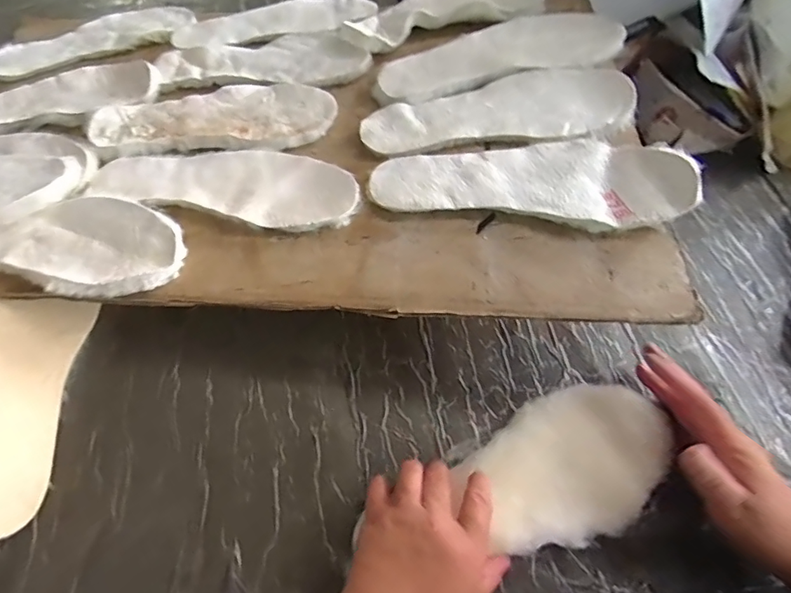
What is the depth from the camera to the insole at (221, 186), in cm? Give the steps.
Edge pixels: (99, 169), (356, 211)
Real size across the line of sight ≈ 26.7 cm
Size in pixels = √((356 - 99)² + (211 - 169)²) = 260 px
Focal length ≈ 480 px
Distance = focal length × real size / size in pixels = 480 × 26.7 / 260 = 49.3 cm
